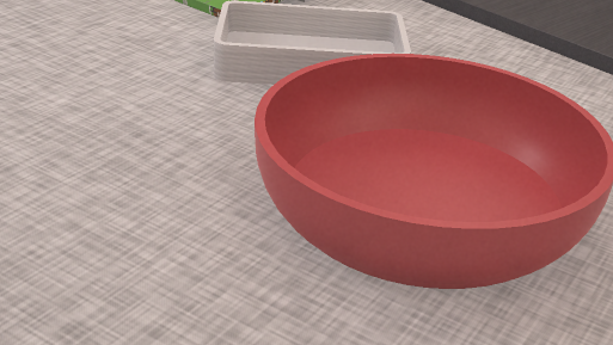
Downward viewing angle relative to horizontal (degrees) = 31
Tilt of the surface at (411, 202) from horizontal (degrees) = 0
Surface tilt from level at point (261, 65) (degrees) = 90
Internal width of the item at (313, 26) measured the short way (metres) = 0.059
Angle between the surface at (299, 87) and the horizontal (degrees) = 88
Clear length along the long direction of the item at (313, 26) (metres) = 0.097
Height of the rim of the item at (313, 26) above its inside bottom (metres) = 0.018
